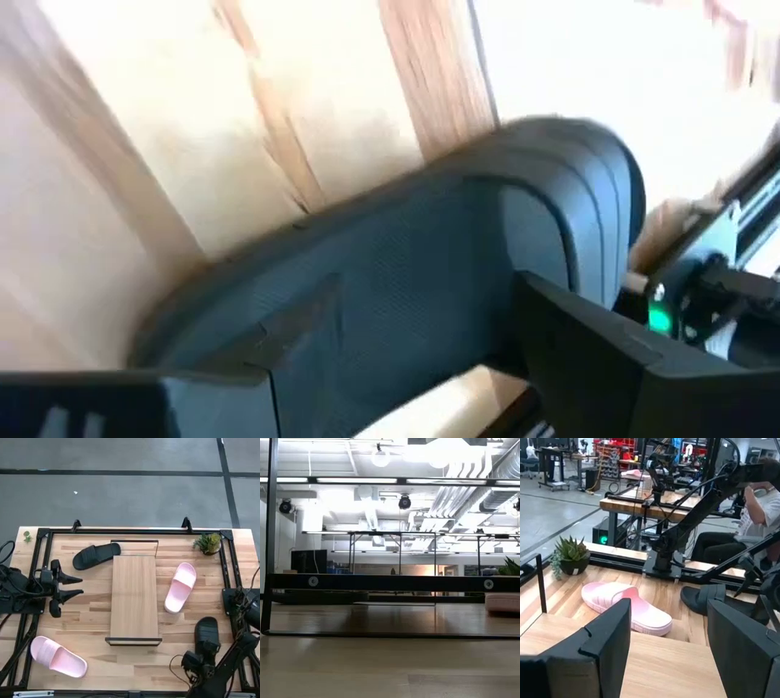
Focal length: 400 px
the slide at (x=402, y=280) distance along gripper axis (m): 0.02
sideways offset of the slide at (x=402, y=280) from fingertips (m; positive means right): -0.01
